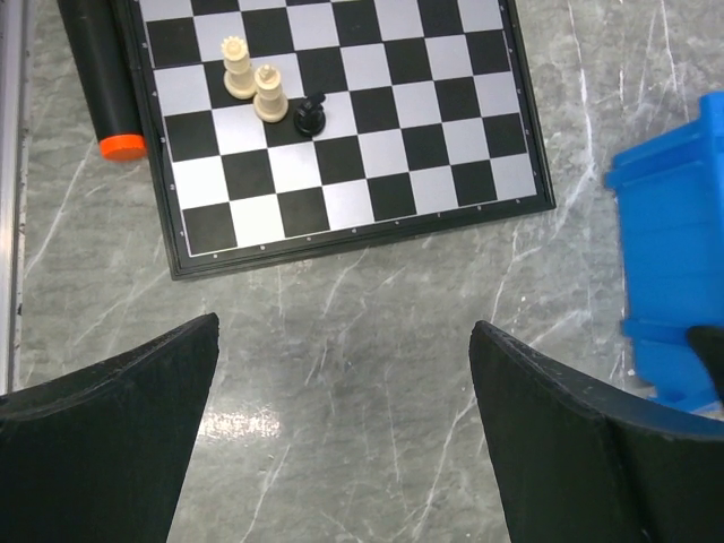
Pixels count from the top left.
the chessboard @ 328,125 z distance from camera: 35 cm
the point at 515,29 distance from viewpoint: 38 cm
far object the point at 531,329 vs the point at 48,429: the point at 531,329
